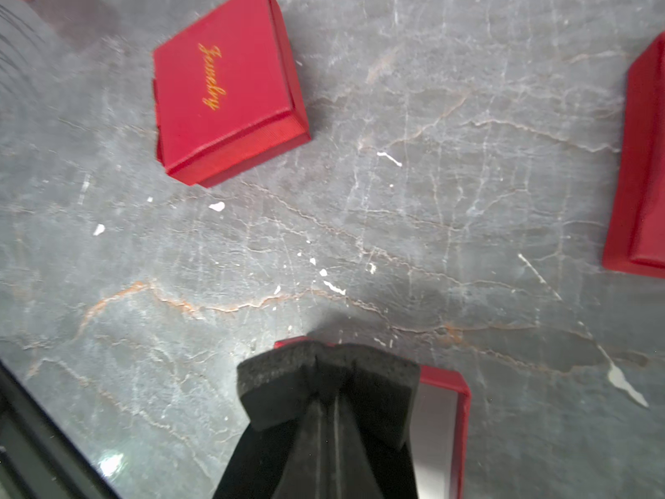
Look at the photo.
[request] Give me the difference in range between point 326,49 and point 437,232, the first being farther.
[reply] 3.7 centimetres.
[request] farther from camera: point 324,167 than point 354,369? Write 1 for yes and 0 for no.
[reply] 1
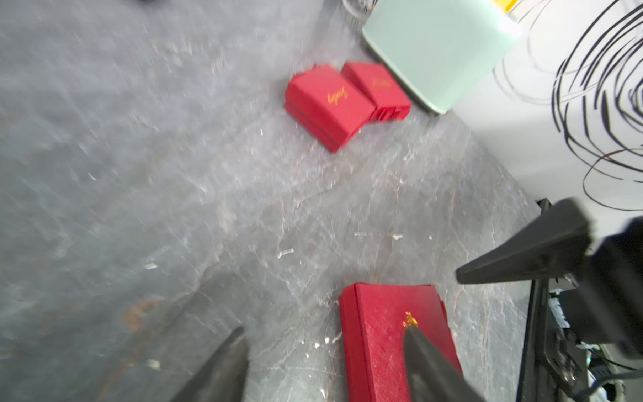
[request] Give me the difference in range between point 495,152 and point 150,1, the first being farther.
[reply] 29.7 centimetres.
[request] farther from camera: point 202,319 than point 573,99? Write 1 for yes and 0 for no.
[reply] 0
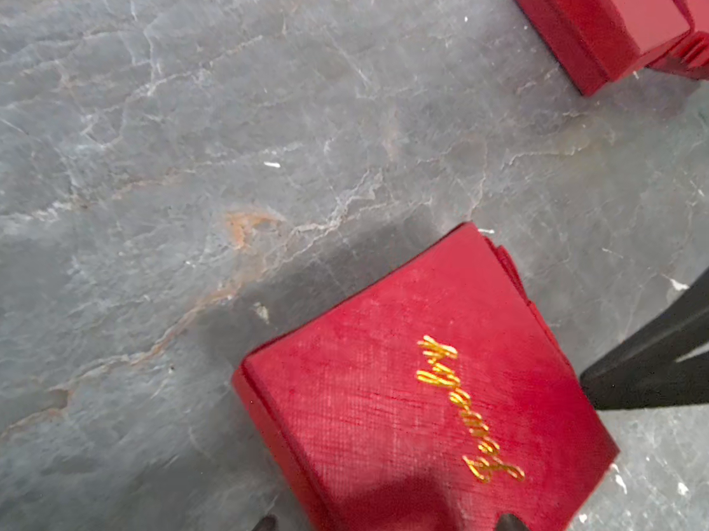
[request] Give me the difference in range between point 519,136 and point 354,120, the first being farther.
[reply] 3.6 centimetres.
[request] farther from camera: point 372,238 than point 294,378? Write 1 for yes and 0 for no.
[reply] 1
